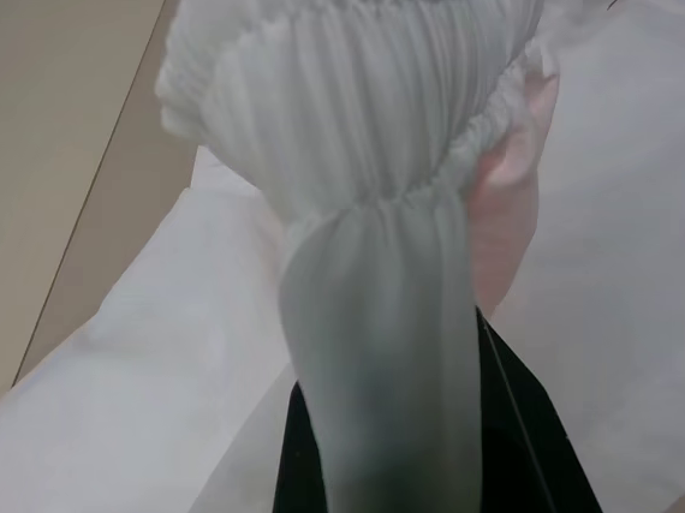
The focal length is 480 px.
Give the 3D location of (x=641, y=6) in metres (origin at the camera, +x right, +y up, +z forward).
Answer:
(0.137, 0.115, 0.215)

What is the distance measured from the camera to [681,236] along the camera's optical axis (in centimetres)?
16.9

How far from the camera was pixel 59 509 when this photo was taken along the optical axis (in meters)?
0.181

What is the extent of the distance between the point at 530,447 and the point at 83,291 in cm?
22.4

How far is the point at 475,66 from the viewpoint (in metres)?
0.070

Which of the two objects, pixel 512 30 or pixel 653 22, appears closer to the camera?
pixel 512 30

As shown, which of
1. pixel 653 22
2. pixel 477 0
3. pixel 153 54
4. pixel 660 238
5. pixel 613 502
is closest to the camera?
pixel 477 0

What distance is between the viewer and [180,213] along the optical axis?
0.237 meters

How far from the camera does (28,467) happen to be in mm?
191

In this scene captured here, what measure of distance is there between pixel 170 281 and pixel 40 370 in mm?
69

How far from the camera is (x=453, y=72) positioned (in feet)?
0.218

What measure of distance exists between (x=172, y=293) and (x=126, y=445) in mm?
65

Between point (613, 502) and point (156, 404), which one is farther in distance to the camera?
point (156, 404)

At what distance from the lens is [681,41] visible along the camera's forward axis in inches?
7.92

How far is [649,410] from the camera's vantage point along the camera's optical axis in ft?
0.470

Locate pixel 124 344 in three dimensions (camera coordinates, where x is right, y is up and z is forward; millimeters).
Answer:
(-95, -38, 207)

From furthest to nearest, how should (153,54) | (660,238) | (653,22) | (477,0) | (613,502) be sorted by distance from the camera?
1. (153,54)
2. (653,22)
3. (660,238)
4. (613,502)
5. (477,0)

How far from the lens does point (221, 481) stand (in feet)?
0.555

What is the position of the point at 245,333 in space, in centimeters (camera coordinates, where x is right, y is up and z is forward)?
(-4.0, -3.2, 19.4)

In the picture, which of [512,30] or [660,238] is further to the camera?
[660,238]

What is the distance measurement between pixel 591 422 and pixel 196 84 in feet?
0.484

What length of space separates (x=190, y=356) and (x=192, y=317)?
0.017 meters

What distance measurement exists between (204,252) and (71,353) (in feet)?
0.244
